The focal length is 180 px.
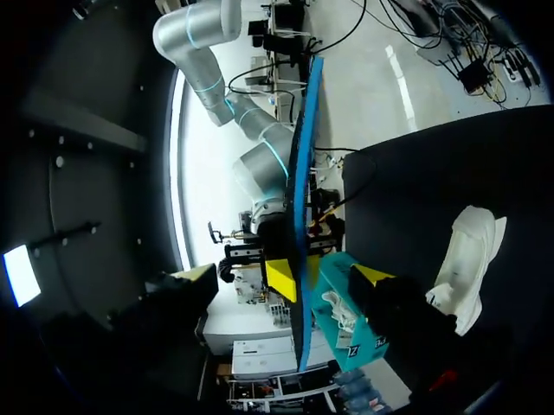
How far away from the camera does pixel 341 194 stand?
7.821ft

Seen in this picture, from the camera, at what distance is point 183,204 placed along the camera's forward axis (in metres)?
3.00

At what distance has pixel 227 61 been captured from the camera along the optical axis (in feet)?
8.94

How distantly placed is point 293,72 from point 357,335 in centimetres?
385.9

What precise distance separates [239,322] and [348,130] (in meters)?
3.69

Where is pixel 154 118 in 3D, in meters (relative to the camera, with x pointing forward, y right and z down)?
(2.383, -2.220, -1.496)

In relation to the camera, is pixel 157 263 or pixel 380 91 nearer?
pixel 380 91

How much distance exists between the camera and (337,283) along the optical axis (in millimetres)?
501

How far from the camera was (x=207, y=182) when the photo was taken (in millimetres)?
3006

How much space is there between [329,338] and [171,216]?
9.781 feet

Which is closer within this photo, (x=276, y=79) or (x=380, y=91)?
(x=380, y=91)

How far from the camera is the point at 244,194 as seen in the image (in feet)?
10.12

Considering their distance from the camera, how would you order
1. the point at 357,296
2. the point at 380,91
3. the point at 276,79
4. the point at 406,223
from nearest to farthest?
the point at 357,296, the point at 406,223, the point at 380,91, the point at 276,79

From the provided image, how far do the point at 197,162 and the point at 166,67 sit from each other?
2.11m

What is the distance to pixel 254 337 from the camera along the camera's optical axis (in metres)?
2.62

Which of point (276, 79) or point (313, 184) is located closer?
point (276, 79)

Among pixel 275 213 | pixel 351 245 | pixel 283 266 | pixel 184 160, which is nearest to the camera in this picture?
pixel 283 266

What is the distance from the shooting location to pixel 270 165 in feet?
1.15

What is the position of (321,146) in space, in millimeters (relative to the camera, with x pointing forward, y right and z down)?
(2932, 690, -970)

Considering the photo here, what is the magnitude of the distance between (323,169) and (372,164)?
235.8 cm

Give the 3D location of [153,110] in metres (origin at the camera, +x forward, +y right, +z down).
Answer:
(2.337, -2.257, -1.665)

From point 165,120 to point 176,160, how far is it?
76.0cm

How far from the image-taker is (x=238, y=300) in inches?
126.03
